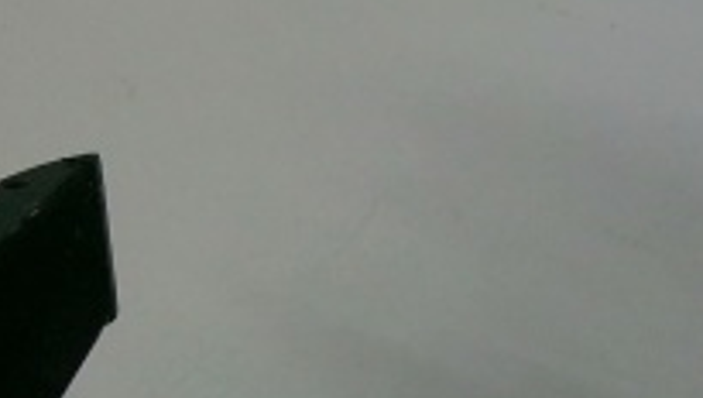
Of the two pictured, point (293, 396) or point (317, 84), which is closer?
point (293, 396)

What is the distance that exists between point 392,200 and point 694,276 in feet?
0.207

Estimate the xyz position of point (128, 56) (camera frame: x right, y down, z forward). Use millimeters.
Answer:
(-62, -40, 208)

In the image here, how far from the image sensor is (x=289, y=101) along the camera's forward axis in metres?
0.189

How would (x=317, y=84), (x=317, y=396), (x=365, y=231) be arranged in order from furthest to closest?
(x=317, y=84) > (x=365, y=231) > (x=317, y=396)

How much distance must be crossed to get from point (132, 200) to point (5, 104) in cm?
5.6

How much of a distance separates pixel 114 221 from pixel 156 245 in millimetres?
13

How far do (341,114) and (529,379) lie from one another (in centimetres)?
7.9

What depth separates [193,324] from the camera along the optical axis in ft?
0.500

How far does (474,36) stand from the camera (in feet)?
0.643

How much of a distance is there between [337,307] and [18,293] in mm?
83

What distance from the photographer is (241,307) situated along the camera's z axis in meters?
0.154

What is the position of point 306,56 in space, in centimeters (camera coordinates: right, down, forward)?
(-1.2, -3.9, 19.9)

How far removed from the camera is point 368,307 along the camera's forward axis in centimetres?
15.0

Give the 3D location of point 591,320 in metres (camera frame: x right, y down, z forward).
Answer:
(0.045, 0.023, 0.142)

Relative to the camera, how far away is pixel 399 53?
0.195 m

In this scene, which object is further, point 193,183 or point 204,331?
point 193,183

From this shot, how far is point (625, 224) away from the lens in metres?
0.154

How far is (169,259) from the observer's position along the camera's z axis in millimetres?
163

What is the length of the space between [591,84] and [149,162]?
0.359ft

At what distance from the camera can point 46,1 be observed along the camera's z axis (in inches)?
9.03

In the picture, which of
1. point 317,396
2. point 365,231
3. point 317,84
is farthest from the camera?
point 317,84

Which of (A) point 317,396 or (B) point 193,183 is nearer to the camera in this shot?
(A) point 317,396
